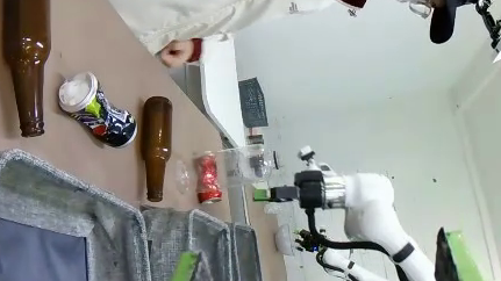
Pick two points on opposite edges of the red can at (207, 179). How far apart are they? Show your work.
Real size ~ 11.9 cm
Edge pixels: (203, 155), (211, 202)
Apparent size = sqrt((211 - 203)**2 + (202 - 155)**2) = 48 px
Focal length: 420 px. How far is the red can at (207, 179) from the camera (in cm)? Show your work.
Distance from the camera = focal length * real size / apparent size = 420 * 11.9 / 48 = 104.1 cm
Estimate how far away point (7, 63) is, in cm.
35.1
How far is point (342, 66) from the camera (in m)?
3.397
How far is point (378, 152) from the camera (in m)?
3.799
